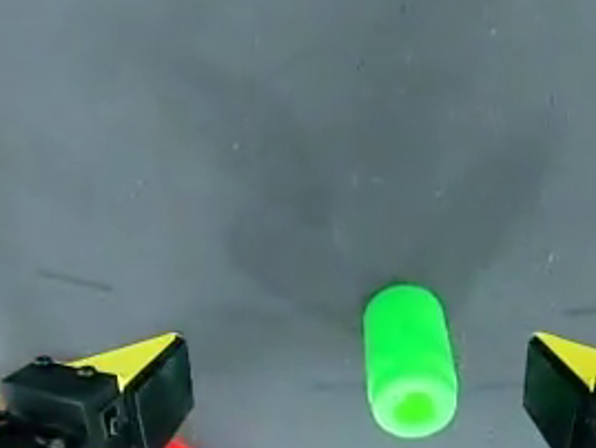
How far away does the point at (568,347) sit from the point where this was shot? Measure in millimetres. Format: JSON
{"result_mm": 91}
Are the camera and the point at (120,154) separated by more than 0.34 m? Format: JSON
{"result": false}
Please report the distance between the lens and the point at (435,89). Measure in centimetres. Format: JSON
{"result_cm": 14.1}
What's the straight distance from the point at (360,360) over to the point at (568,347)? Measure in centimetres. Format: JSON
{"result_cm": 9.0}
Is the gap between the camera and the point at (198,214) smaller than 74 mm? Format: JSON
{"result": false}
